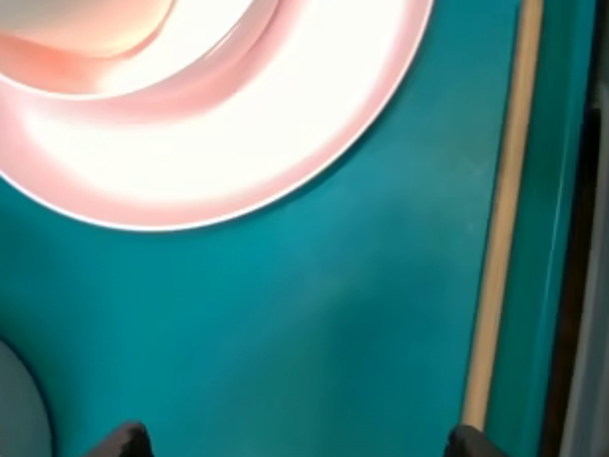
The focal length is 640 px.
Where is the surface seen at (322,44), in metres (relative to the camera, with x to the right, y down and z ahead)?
(0.006, -0.063, 0.218)

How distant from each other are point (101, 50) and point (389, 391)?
0.150m

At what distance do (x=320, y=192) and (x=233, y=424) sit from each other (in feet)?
0.286

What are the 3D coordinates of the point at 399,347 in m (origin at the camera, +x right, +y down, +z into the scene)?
(0.032, 0.040, 0.216)

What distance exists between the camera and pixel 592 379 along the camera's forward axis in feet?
0.542

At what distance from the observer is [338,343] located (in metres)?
0.220

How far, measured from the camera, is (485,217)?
8.43 inches

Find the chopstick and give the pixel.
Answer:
[497, 207]

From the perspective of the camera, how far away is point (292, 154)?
21.4 cm

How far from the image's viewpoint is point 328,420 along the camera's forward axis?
0.719 feet

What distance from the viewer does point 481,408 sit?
20.8cm

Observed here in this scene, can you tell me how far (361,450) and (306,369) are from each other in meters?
0.033

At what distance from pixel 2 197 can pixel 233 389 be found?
0.384 feet

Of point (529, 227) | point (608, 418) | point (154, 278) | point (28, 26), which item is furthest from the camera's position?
point (154, 278)

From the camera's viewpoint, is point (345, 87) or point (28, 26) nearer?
point (28, 26)

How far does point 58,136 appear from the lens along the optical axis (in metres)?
0.234

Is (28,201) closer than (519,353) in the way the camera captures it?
No

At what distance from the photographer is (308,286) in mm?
223
